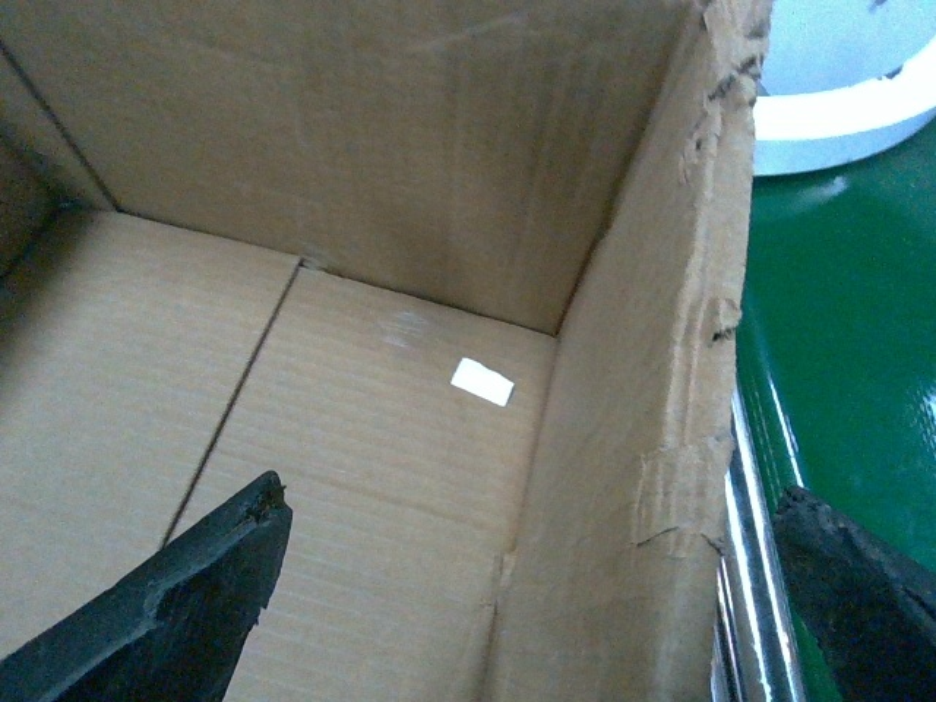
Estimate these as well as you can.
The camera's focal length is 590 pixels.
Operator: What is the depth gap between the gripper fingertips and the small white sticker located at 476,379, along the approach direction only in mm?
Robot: approximately 180mm
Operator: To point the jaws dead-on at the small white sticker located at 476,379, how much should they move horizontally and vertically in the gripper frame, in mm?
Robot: left by 12mm; down by 89mm
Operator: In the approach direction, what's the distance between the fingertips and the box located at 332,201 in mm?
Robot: approximately 194mm
